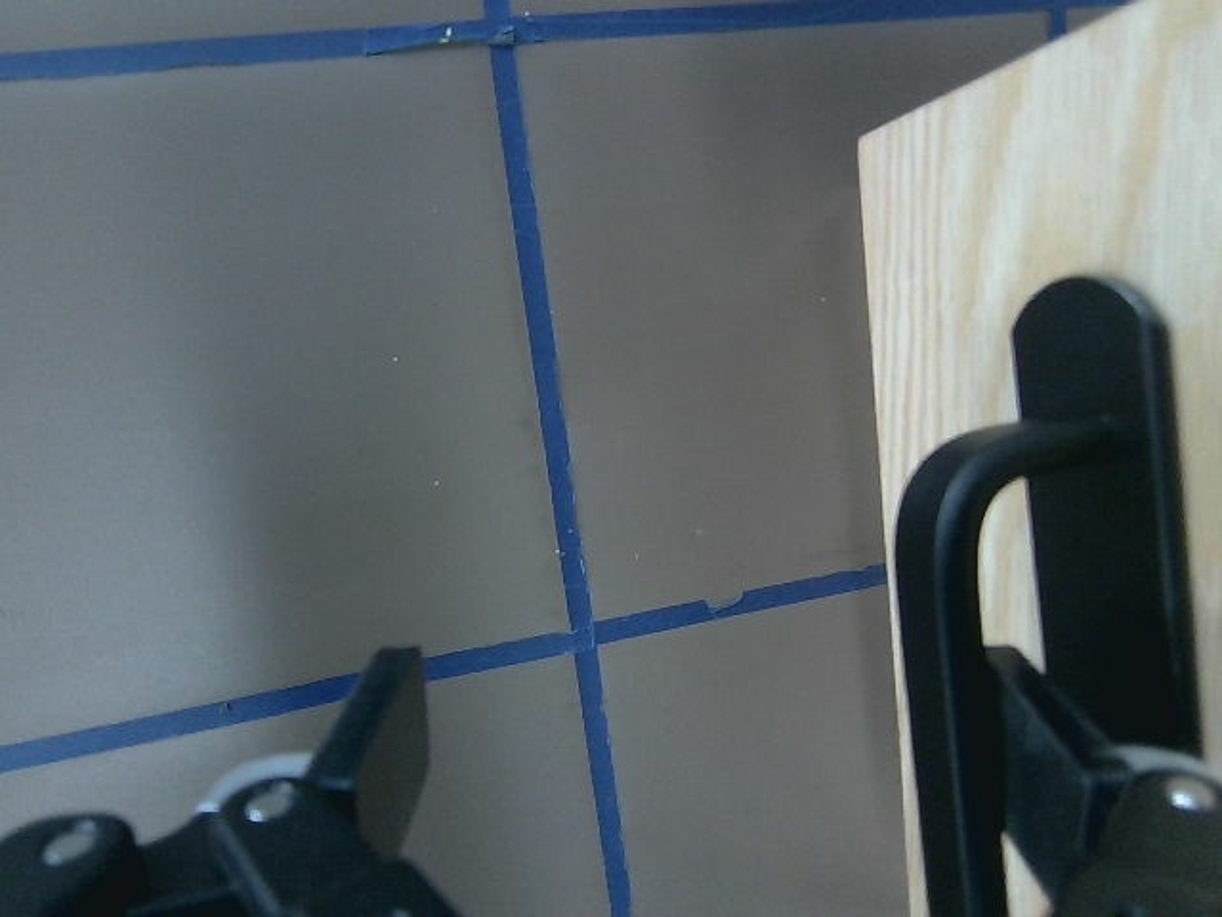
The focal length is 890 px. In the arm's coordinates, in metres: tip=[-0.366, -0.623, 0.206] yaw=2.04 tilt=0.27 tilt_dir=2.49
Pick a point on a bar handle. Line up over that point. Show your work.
Bar handle: pixel (946, 652)
Spot straight below the gripper: (546, 510)
Gap right in the image ≈ 0.033 m
Gap up in the image ≈ 0.009 m (measured in the arm's xy plane; from this camera angle, the point appears below the landing spot)
Image right, in the arm's axes = (cos(yaw), sin(yaw)) = (cos(2.04), sin(2.04)) = (-0.452, 0.892)
Image up, in the arm's axes = (-sin(yaw), cos(yaw)) = (-0.892, -0.452)
Move = gap right × image right + gap up × image up = 0.033 × (-0.452, 0.892) + 0.009 × (-0.892, -0.452) = (-0.023, 0.025) m
New position = tip + move = (-0.366, -0.623) + (-0.023, 0.025) = (-0.389, -0.598) m
Length of the move = √((-0.023)² + 0.025²) = 0.034 m
Lined up before moving (within 0.02 m)? 0.034 ≥ 0.02, so no
